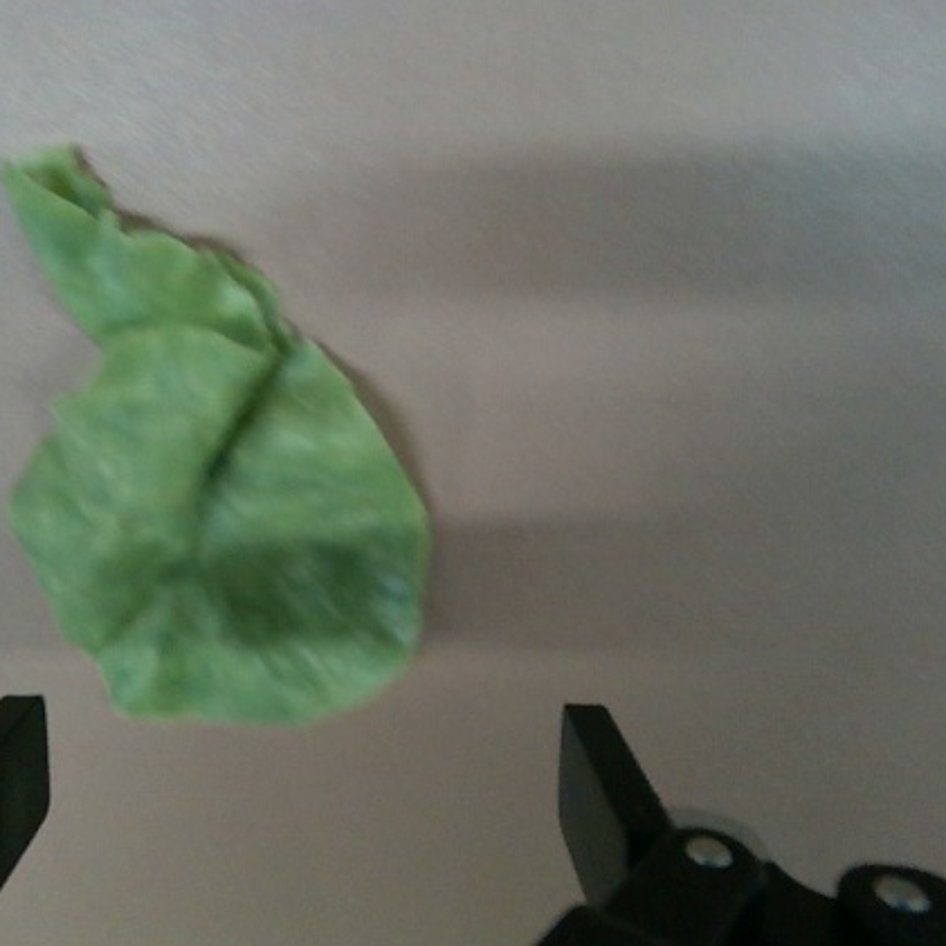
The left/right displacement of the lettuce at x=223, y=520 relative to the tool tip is 23 mm left.
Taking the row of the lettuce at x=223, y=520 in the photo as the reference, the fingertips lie below it.
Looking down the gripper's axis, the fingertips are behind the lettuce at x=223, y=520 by 52 mm.
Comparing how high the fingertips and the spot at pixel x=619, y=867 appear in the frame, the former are higher.
